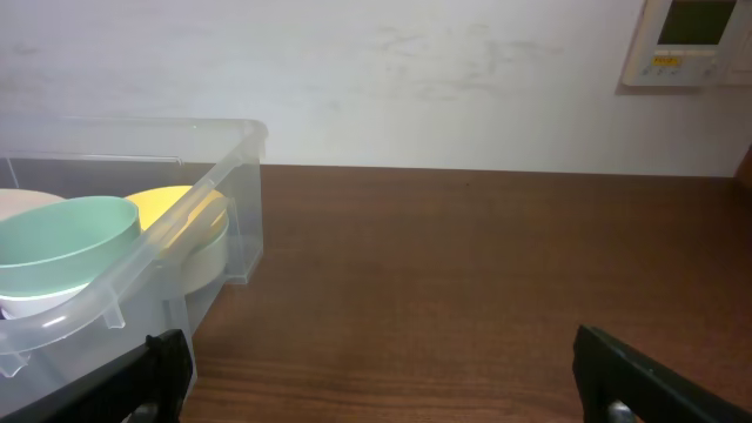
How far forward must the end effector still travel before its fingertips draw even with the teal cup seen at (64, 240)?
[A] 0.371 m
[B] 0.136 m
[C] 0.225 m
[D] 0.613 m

B

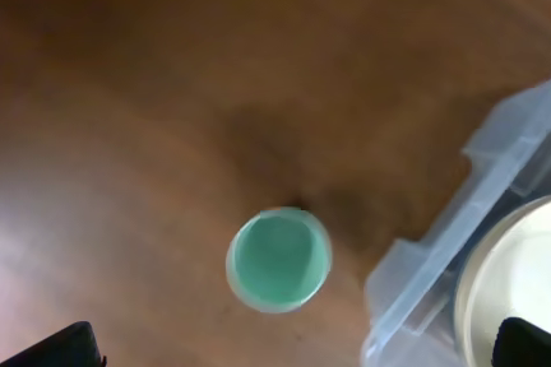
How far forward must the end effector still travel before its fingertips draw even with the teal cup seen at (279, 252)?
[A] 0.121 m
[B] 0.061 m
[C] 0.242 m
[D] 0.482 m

C

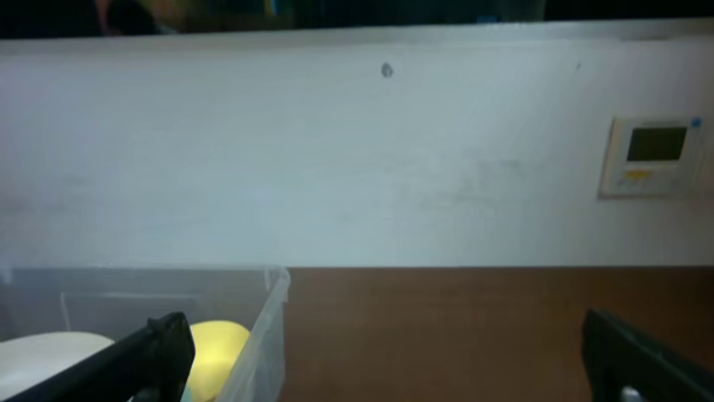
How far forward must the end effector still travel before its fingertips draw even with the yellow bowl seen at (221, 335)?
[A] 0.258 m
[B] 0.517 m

A

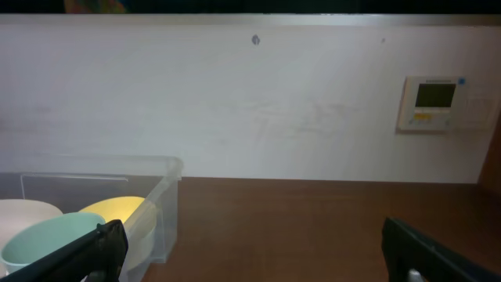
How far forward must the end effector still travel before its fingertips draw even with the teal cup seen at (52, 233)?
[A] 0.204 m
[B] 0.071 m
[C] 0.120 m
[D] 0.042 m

C

